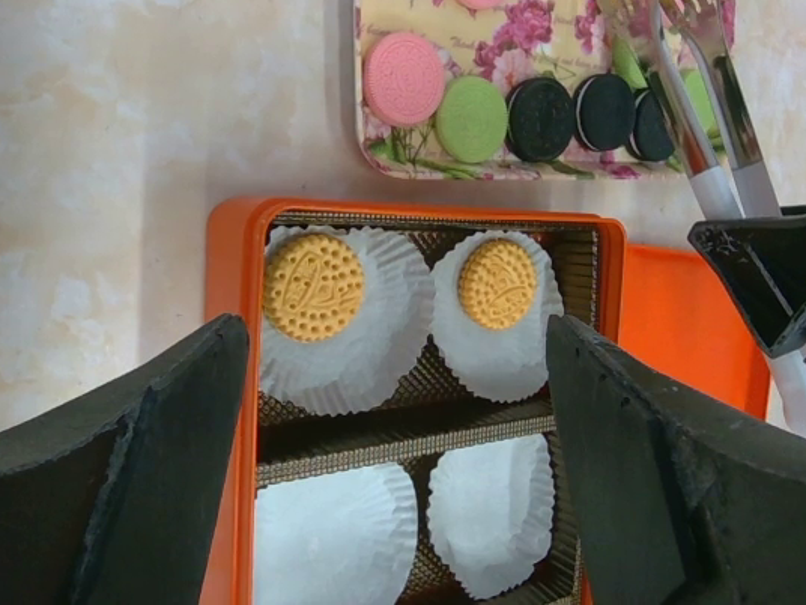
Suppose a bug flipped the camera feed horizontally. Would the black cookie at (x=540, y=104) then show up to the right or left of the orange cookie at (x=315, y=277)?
left
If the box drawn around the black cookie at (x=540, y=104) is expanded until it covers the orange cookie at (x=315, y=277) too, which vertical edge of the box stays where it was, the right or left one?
right
